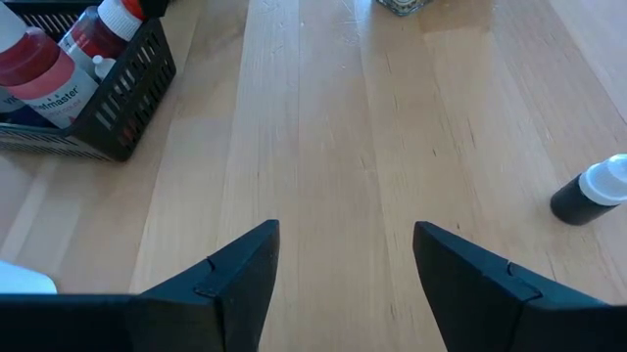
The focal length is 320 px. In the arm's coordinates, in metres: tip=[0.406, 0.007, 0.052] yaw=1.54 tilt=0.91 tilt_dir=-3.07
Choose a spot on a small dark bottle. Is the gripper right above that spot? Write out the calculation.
Small dark bottle: pixel (591, 191)
Going straight down, the gripper lands at: (352, 278)
Error right in the picture: about 0.105 m
Error up in the picture: about 0.025 m
Picture right, in the arm's axes = (cos(yaw), sin(yaw)) = (cos(1.54), sin(1.54)) = (0.031, 1.000)
Picture up, in the arm's axes = (-sin(yaw), cos(yaw)) = (-1.000, 0.031)
Move = error right * picture right + error up * picture up = 0.105 * (0.031, 1.000) + 0.025 * (-1.000, 0.031) = (-0.022, 0.106) m
Target = tip + move = (0.406, 0.007) + (-0.022, 0.106) = (0.384, 0.113) m
Length of the move = sqrt((-0.022)^2 + 0.106^2) = 0.108 m
Lined up (within 0.02 m)? 0.108 >= 0.02, so no
